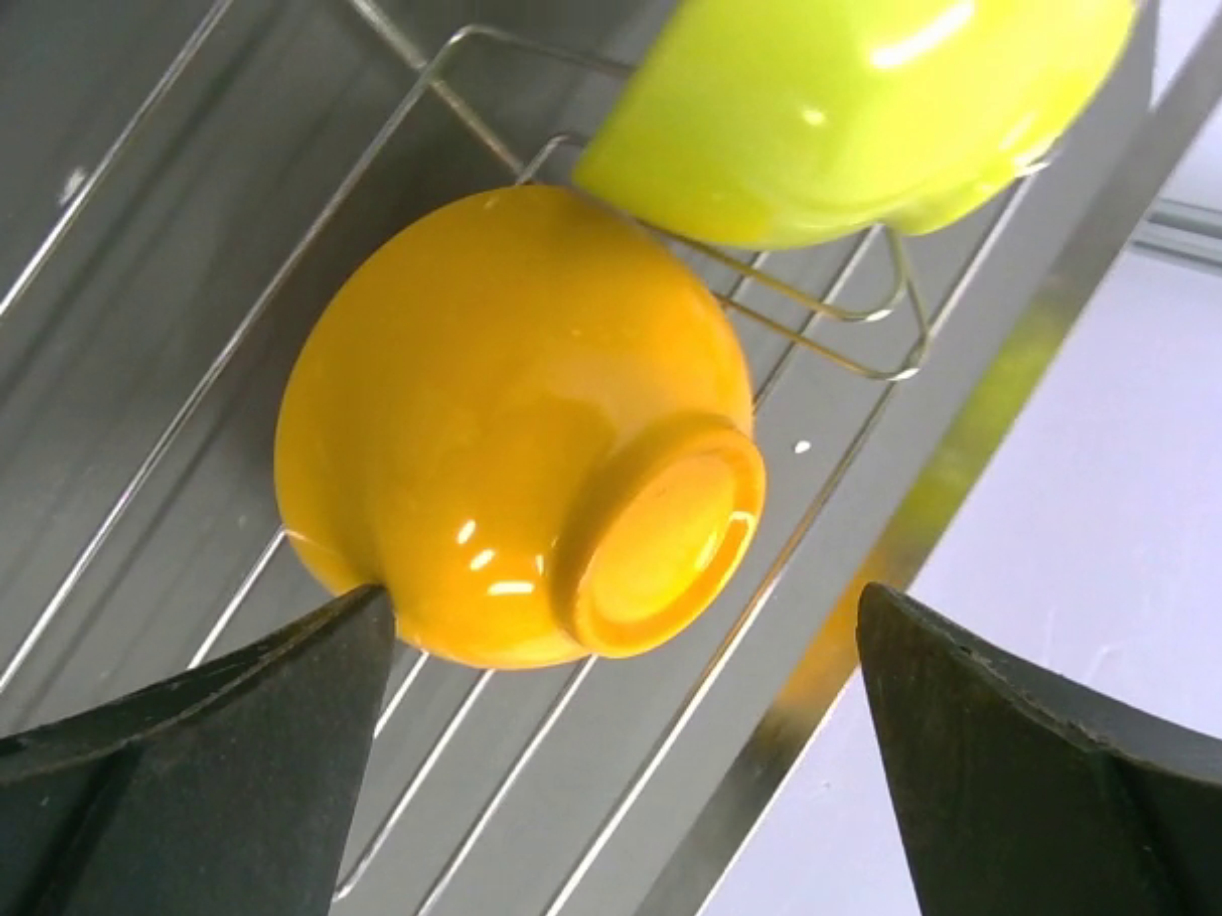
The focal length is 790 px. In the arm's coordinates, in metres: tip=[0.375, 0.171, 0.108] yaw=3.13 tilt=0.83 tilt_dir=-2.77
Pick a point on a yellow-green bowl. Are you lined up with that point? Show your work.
Yellow-green bowl: pixel (844, 101)
Going straight down, the gripper lands at: (605, 584)
Gap right in the image ≈ 0.026 m
Gap up in the image ≈ 0.084 m
Image right, in the arm's axes = (cos(yaw), sin(yaw)) = (cos(3.13), sin(3.13)) = (-1.000, 0.012)
Image up, in the arm's axes = (-sin(yaw), cos(yaw)) = (-0.012, -1.000)
Move = gap right · image right + gap up · image up = 0.026 · (-1.000, 0.012) + 0.084 · (-0.012, -1.000) = (-0.027, -0.084) m
Goal = tip + move = (0.375, 0.171) + (-0.027, -0.084) = (0.348, 0.087) m
Distance to move = √((-0.027)² + (-0.084)²) = 0.088 m
Lined up (within 0.02 m)? 0.088 ≥ 0.02, so no
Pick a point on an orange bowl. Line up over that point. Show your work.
Orange bowl: pixel (504, 423)
Going straight down, the gripper lands at: (605, 584)
Gap right in the image ≈ -0.009 m
Gap up in the image ≈ 0.033 m
Image right, in the arm's axes = (cos(yaw), sin(yaw)) = (cos(3.13), sin(3.13)) = (-1.000, 0.012)
Image up, in the arm's axes = (-sin(yaw), cos(yaw)) = (-0.012, -1.000)
Move = gap right · image right + gap up · image up = -0.009 · (-1.000, 0.012) + 0.033 · (-0.012, -1.000) = (0.009, -0.033) m
Goal = tip + move = (0.375, 0.171) + (0.009, -0.033) = (0.384, 0.138) m
Distance to move = √(0.009² + (-0.033)²) = 0.034 m
Lined up before moving (within 0.02 m)? 0.034 ≥ 0.02, so no
